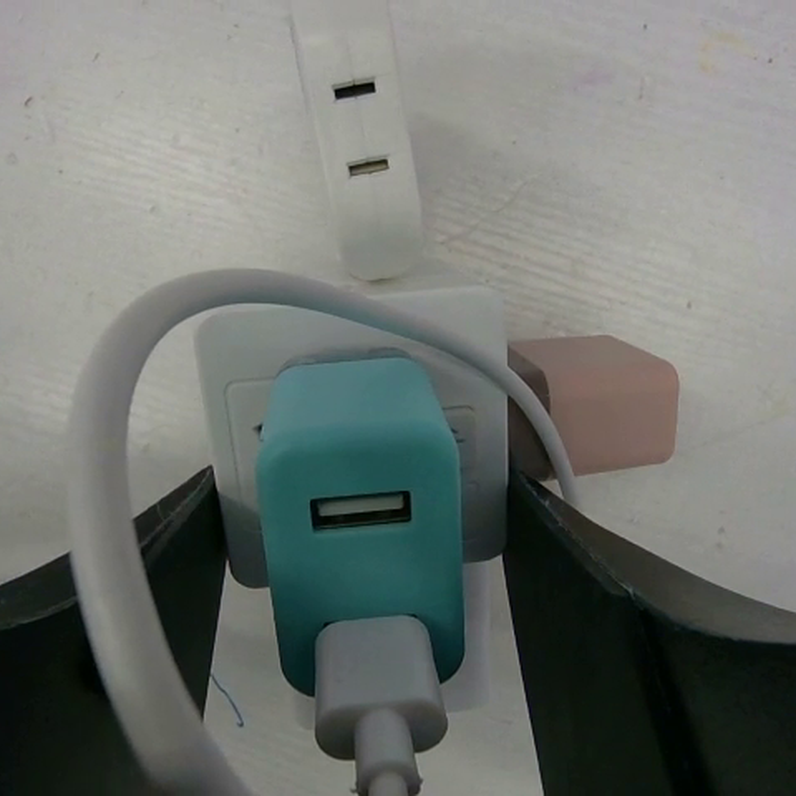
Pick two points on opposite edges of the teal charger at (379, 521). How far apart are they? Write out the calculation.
Real span ≈ 3.1 cm
Edges: (262, 534), (460, 513)
Span in pixels = sqrt((460 - 262)^2 + (534 - 513)^2) = 199 px
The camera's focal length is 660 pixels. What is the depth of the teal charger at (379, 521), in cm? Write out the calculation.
Distance from the camera = focal length * real span / span in pixels = 660 * 3.1 / 199 = 10.3 cm
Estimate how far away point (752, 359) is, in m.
0.188
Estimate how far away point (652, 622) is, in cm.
6.6
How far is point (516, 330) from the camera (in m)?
0.196
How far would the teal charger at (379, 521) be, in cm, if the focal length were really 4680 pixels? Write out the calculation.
Distance from the camera = focal length * real span / span in pixels = 4680 * 3.1 / 199 = 72.9 cm
